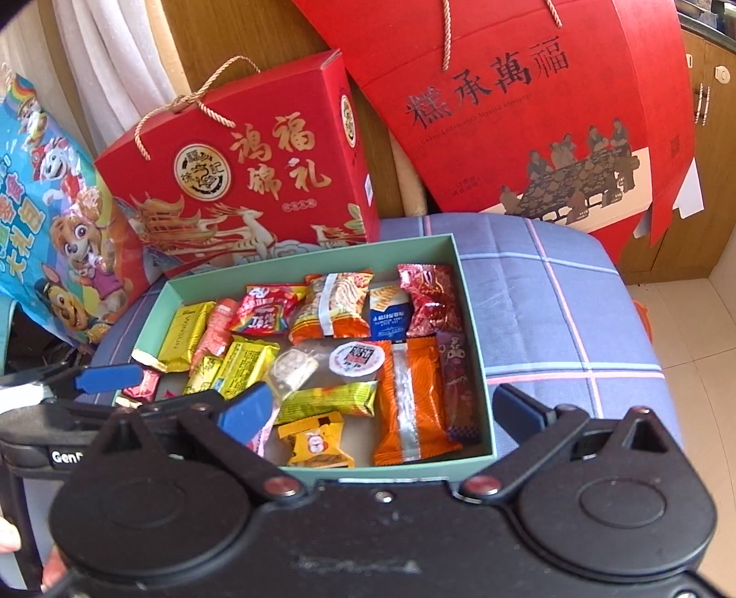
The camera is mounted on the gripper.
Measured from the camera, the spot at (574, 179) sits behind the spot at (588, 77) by 0.12 m.
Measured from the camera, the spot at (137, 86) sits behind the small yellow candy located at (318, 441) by 0.05 m.
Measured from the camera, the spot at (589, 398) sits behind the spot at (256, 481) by 0.21 m.
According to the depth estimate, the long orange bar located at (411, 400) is 0.27 m from the camera.
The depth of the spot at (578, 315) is 0.34 m.
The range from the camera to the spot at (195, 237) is 0.38 m.
